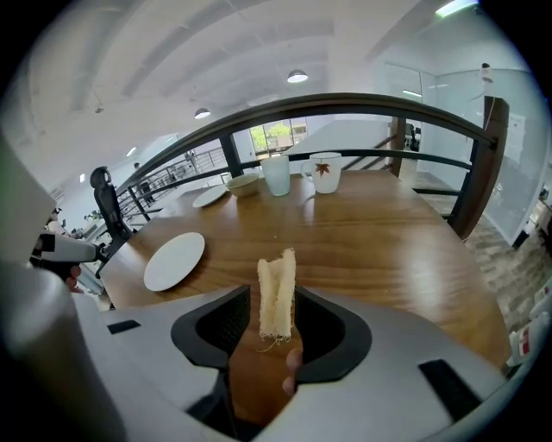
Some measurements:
Operator: Tell me how far into the scene point (x=228, y=299) sits, measured from the camera. (in centimetres)
Robot: 7.2 cm
Operator: What's the distance between point (x=345, y=230) and point (x=318, y=198)? (in centimetres)
Robot: 12.5 cm
Operator: Quick one: point (x=248, y=341) nearer the lens than point (x=217, y=154)? (Y/N)
Robot: Y
Operator: Point (x=318, y=198): less than 22 cm from camera? (Y/N)
Robot: N
